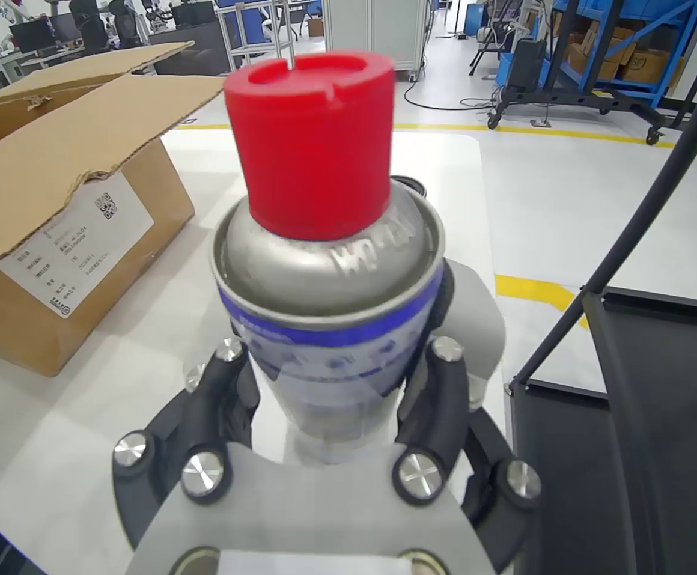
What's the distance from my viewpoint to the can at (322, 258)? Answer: 2.5in
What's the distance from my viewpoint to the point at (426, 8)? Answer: 96.0in
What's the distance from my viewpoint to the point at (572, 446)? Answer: 27.5in
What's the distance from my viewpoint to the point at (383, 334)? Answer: 2.8in
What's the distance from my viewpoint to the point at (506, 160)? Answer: 66.6in
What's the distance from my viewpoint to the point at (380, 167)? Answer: 2.4in
